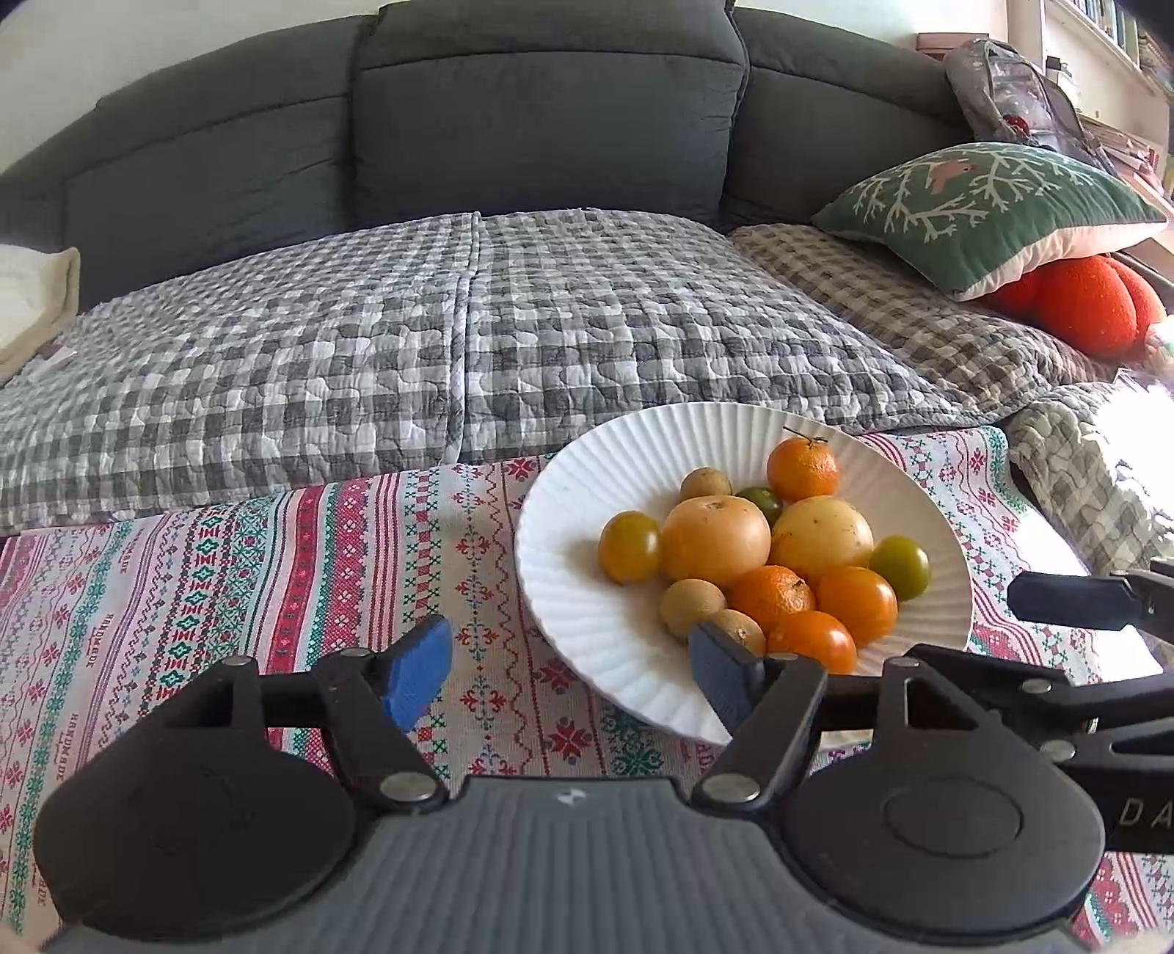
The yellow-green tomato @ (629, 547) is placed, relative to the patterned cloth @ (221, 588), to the right in this shot.
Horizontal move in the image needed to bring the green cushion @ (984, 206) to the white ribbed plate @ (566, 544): left.
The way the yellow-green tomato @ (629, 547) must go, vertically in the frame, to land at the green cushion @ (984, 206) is up.
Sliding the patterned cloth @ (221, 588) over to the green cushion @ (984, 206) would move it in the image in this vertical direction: up.
